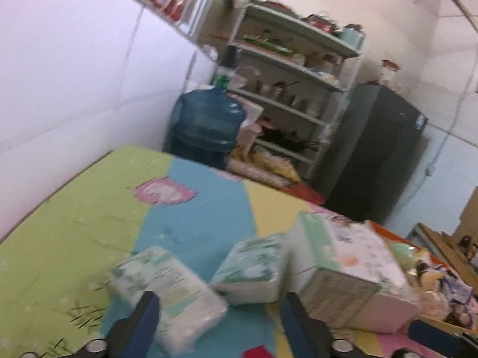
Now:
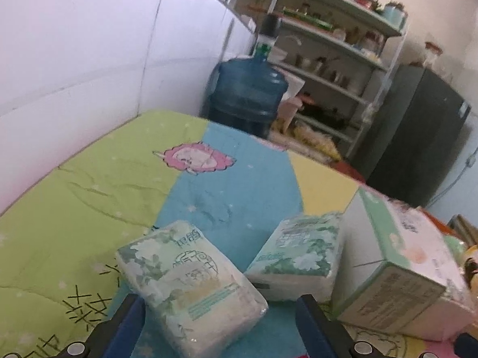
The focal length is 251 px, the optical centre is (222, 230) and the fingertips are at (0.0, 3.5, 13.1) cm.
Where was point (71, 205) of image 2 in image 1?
[62, 235]
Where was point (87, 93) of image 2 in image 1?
[67, 133]
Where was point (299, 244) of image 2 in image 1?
[250, 259]
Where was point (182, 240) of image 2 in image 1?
[158, 260]
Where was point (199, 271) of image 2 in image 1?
[173, 283]
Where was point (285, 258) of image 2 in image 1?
[238, 270]
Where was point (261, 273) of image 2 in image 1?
[221, 283]
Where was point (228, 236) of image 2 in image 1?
[193, 256]
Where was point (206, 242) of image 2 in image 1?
[177, 261]
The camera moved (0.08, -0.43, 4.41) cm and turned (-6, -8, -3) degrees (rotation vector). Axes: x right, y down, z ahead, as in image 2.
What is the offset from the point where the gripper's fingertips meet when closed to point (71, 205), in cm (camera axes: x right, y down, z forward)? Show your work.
In image 1: (62, 235)
Lens distortion: too large to triangulate
Depth ≈ 16.9 cm
Right of the camera ≈ -11.8 cm
Down from the camera ≈ -2.0 cm
Offset = (right, down, depth) - fingertips = (-11.8, -2.0, 16.9) - (0.0, 3.5, 13.1) = (-11.8, -5.5, 3.8) cm
Between the fingers? no
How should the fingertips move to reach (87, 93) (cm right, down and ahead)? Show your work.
In image 1: (67, 133)
Lens distortion: too large to triangulate
Depth ≈ 22.2 cm
Right of the camera ≈ -15.3 cm
Down from the camera ≈ -15.7 cm
Offset = (right, down, depth) - fingertips = (-15.3, -15.7, 22.2) - (0.0, 3.5, 13.1) = (-15.3, -19.2, 9.1) cm
Between the fingers? no
